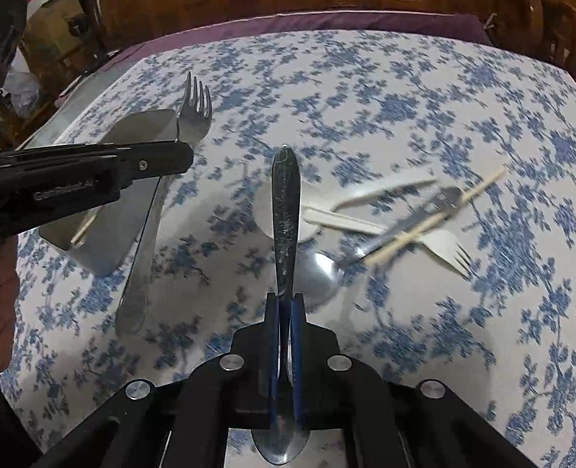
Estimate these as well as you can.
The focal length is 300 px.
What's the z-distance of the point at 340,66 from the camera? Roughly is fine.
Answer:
41 cm
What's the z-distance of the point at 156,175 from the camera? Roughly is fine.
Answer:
15 cm
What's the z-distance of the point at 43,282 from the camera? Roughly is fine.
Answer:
29 cm
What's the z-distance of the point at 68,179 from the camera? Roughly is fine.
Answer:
8 cm
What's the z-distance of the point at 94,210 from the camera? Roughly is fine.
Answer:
33 cm
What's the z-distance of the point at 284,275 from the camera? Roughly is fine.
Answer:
12 cm
